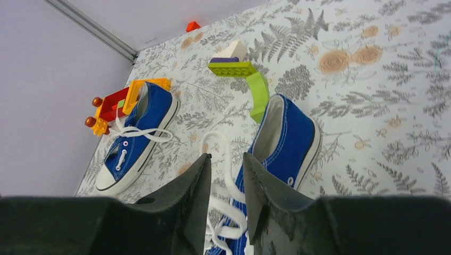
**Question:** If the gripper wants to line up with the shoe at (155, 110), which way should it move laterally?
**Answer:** left

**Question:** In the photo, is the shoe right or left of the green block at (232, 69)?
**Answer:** left

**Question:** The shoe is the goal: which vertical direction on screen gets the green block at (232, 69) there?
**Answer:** down

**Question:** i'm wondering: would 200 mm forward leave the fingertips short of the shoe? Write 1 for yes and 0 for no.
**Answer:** 1

